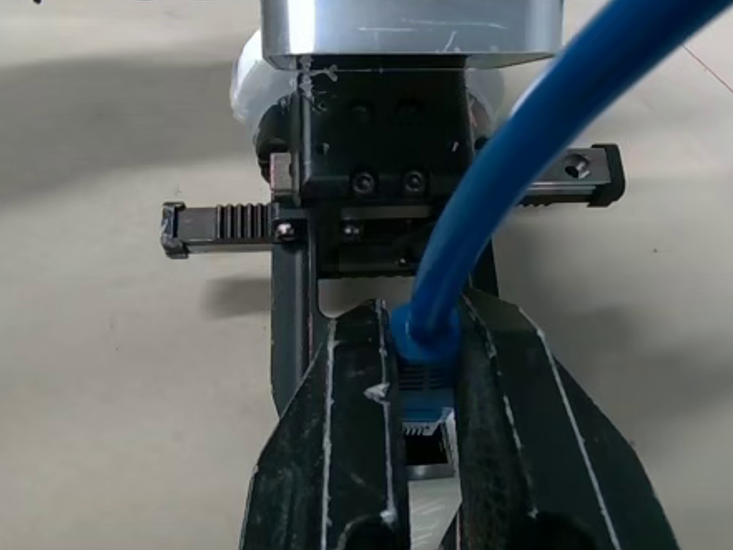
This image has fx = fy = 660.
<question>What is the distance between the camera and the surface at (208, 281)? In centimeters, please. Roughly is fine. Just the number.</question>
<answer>18</answer>
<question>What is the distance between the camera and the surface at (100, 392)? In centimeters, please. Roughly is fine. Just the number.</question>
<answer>16</answer>
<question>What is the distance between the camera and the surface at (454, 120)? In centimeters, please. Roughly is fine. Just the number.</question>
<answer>12</answer>
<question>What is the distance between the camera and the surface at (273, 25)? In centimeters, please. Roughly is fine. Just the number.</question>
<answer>9</answer>
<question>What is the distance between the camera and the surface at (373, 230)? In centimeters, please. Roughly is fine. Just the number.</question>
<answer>13</answer>
